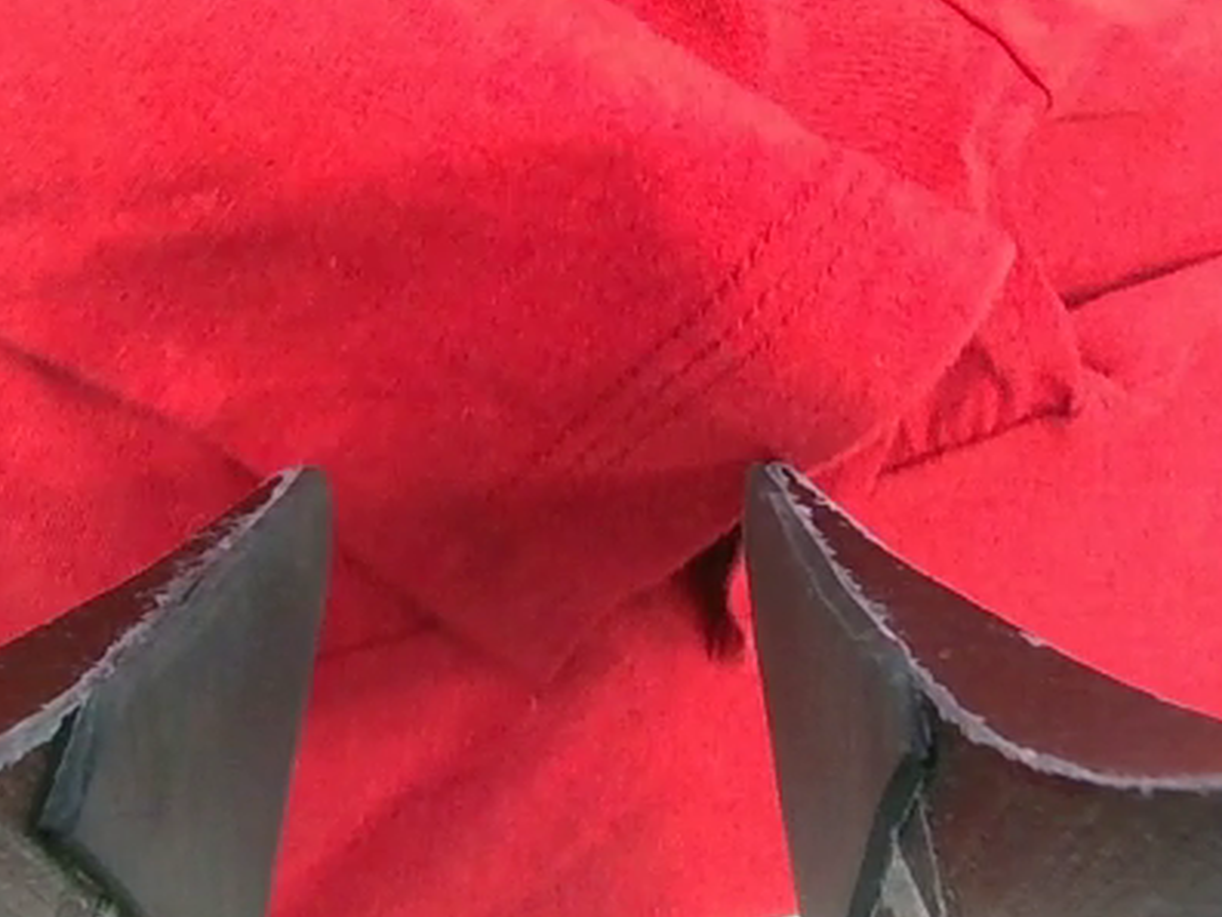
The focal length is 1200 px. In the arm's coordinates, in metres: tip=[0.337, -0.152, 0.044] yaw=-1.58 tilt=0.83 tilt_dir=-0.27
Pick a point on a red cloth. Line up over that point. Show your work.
Red cloth: pixel (534, 35)
Spot straight below the gripper: (513, 466)
Offset right in the picture ≈ -0.002 m
Offset up in the picture ≈ 0.054 m
Picture right, in the arm's axes = (cos(yaw), sin(yaw)) = (cos(-1.58), sin(-1.58)) = (-0.009, -1.000)
Picture up, in the arm's axes = (-sin(yaw), cos(yaw)) = (1.000, -0.009)
Move = offset right * picture right + offset up * picture up = -0.002 * (-0.009, -1.000) + 0.054 * (1.000, -0.009) = (0.054, 0.002) m
New position = tip + move = (0.337, -0.152) + (0.054, 0.002) = (0.391, -0.150) m
Distance to move = sqrt(0.054^2 + 0.002^2) = 0.054 m
Already lined up (within 0.02 m)? 0.054 >= 0.02, so no
